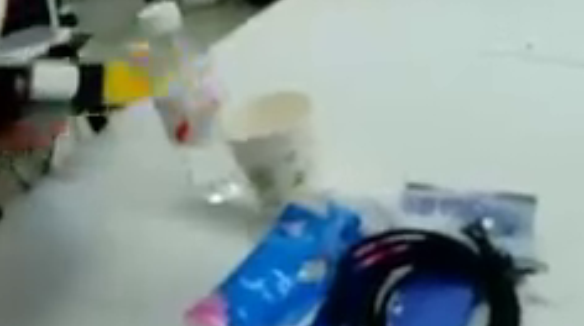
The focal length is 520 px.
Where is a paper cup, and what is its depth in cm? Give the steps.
Position in the image: (280, 169)
Endpoints: (237, 164), (308, 128)
Size in pixels = √((308 − 237)² + (164 − 128)²) = 80 px
Physical size ≈ 6.0 cm
Depth = focal length × physical size ÷ size in pixels = 520 × 6.0 ÷ 80 = 39.0 cm
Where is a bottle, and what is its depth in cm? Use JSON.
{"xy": [186, 95], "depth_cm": 39.3}
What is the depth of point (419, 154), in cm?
45.3
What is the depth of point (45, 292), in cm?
40.6
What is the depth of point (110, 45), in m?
3.553
